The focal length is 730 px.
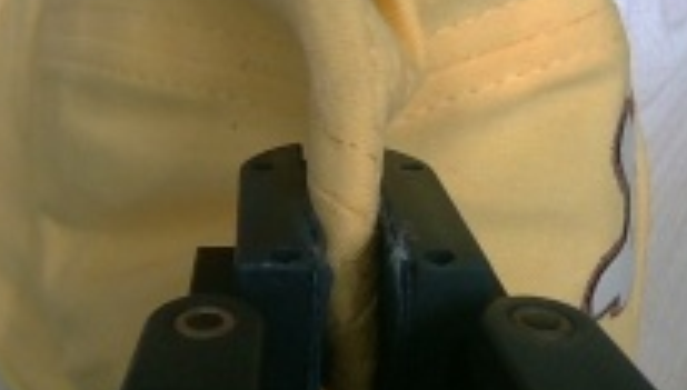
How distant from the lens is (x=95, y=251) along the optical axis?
16.6cm

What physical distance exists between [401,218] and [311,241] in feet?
0.04

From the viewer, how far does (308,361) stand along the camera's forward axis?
0.269ft

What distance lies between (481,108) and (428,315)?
9.0 cm

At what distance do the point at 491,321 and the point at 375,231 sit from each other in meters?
0.02

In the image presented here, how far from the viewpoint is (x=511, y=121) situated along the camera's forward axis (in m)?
0.17

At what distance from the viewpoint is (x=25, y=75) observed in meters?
0.19

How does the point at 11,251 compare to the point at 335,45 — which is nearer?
the point at 335,45

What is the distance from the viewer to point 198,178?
15.2 cm

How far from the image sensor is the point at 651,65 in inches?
8.33

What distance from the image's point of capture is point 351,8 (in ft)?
0.30

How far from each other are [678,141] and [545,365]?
0.17m

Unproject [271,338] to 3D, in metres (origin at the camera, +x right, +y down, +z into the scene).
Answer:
(-0.008, 0.016, 0.081)

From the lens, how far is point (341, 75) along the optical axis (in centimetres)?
9.0

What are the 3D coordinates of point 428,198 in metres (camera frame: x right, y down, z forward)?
(0.011, 0.000, 0.097)

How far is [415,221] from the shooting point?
0.09m

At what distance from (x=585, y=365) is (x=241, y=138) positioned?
3.69 inches

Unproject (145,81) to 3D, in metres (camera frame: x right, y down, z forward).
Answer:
(-0.044, -0.025, 0.155)

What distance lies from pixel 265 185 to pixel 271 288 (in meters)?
0.02
